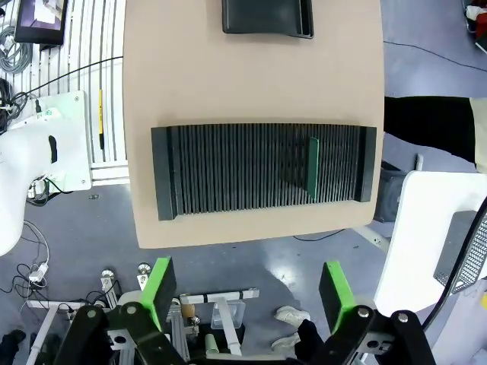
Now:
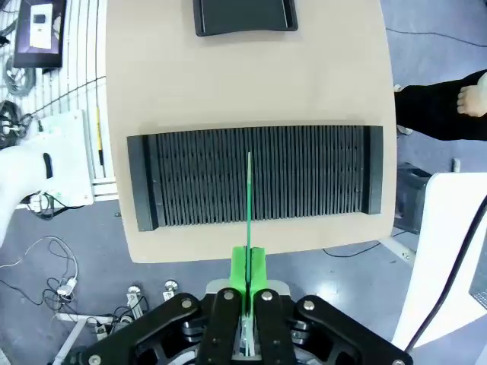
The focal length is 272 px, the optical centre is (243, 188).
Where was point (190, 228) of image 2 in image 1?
[204, 216]
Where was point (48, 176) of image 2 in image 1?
[53, 160]
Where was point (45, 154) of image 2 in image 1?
[50, 137]
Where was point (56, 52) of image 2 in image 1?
[58, 28]
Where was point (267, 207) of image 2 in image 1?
[277, 195]
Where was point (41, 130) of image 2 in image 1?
[39, 111]
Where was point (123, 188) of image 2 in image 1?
[139, 177]
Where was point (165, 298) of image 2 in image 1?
[140, 281]
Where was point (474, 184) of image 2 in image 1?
[443, 181]
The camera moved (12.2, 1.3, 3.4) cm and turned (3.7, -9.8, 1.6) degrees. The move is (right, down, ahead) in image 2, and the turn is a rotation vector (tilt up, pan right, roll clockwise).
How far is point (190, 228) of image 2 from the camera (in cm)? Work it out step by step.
Match in image 1: (204, 216)
Lens distortion: small
With the camera's turn undone = (204, 216) rotated by (-3.7, 9.8, -1.6) degrees = (252, 234)
Disparity in x = 252 - 190 = 62 px
Pixels from centre = 252 - 243 = 9 px
Depth = (focal length × move right - pixels from centre × move ahead) / disparity = (272 × 12.2 - 9 × 3.4) / 62 = (3318.4 - 30.6) / 62 = 3287.8 / 62 = 53.0 cm
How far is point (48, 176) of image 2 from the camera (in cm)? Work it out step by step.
Match in image 1: (53, 160)
Lens distortion: too large to triangulate
Depth by eye ≈ 48.5 cm
